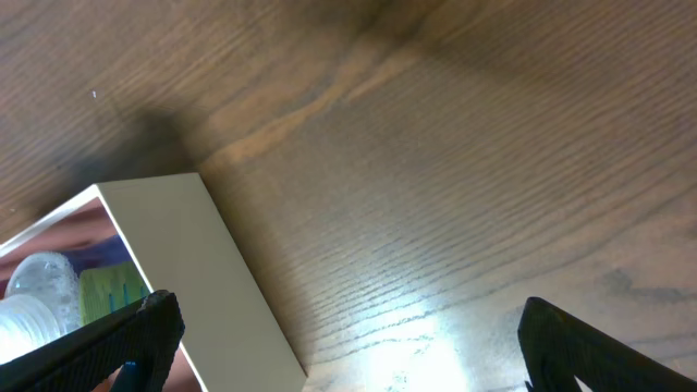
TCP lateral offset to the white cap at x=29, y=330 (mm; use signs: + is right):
-162
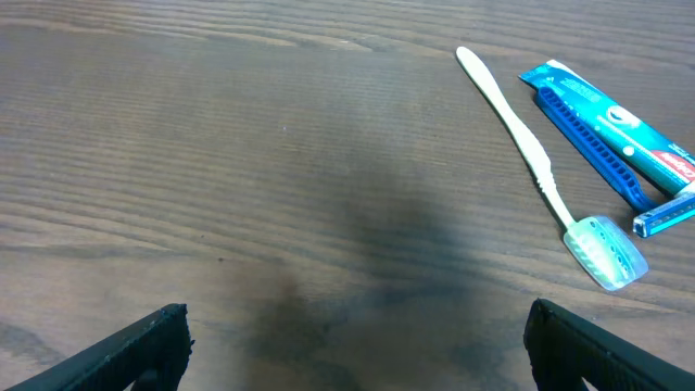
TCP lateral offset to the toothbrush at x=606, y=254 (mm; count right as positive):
+131
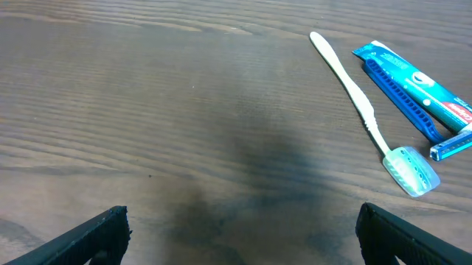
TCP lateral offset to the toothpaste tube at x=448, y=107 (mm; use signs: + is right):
+179
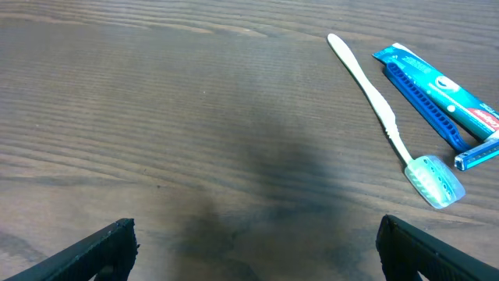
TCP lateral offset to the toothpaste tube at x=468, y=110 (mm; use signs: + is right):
+177
